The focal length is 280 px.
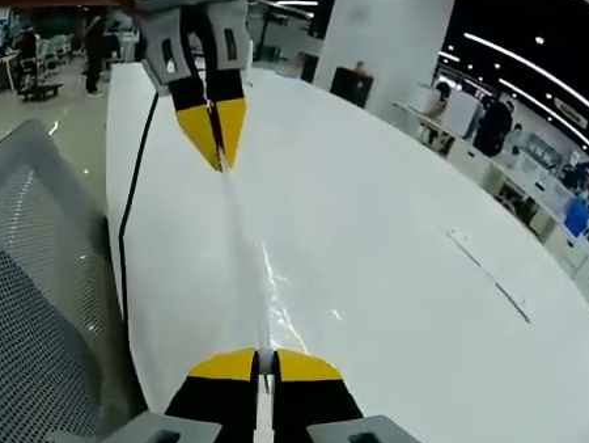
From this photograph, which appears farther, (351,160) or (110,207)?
(351,160)

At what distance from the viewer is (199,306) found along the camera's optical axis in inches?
9.98

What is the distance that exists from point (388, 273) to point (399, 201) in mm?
257

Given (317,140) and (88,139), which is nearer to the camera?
(317,140)

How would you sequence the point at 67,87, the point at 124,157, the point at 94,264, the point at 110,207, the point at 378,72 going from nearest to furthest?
the point at 94,264, the point at 110,207, the point at 124,157, the point at 378,72, the point at 67,87

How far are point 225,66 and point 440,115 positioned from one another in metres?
2.729

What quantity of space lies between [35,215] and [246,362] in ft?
0.894

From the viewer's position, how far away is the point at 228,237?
0.342m

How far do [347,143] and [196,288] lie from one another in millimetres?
661

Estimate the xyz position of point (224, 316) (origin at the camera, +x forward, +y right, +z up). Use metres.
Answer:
(0.254, -0.067, -0.094)

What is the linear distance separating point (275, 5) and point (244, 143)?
5.692 m

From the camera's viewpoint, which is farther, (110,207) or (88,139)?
(88,139)

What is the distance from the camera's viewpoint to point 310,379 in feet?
0.266

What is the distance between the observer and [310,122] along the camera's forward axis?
34.34 inches

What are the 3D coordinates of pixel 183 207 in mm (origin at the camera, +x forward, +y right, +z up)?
(362, -153, 19)

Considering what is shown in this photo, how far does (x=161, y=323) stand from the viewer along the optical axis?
22.4cm

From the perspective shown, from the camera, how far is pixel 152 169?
0.413 meters

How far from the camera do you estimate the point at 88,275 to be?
235mm

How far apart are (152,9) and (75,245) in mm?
260

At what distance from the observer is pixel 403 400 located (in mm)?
225

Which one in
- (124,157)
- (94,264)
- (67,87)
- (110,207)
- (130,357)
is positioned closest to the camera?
(130,357)

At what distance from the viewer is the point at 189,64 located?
15.7cm

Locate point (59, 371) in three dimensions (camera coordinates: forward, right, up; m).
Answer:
(0.129, -0.174, -0.118)
